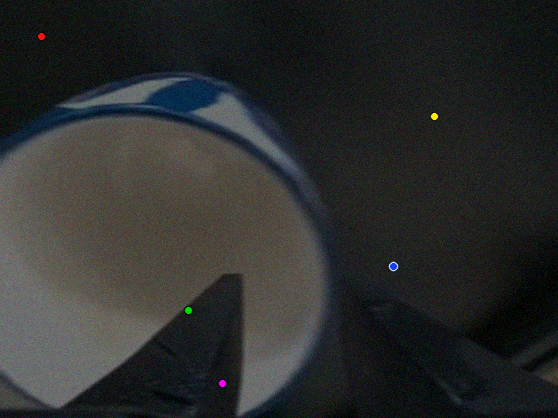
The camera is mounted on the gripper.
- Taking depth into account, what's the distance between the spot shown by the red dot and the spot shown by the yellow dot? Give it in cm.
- About 15.5cm
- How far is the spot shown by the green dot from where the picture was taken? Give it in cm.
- About 8.6cm
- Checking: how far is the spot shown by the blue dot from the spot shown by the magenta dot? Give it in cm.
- About 16.9cm
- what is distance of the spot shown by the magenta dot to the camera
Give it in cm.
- About 7.4cm
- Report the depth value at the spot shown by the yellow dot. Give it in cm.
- About 21.0cm
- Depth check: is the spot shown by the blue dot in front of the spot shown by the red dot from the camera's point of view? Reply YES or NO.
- NO
